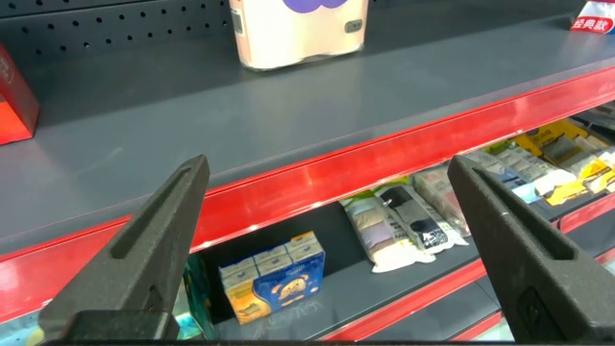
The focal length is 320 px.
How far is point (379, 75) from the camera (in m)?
0.341
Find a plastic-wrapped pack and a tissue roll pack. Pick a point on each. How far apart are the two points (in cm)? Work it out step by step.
Plastic-wrapped pack: at (438, 236), depth ~ 61.1 cm
Tissue roll pack: at (289, 30), depth ~ 33.1 cm
Difference in the image plane ~ 38.6 cm
Depth difference = 61.1 - 33.1 = 28.0 cm
Straight-line distance = sqrt(difference in the image plane**2 + depth difference**2) = sqrt(38.6**2 + 28.0**2) = 47.7 cm
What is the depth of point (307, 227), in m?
0.688
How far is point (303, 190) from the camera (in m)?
0.261
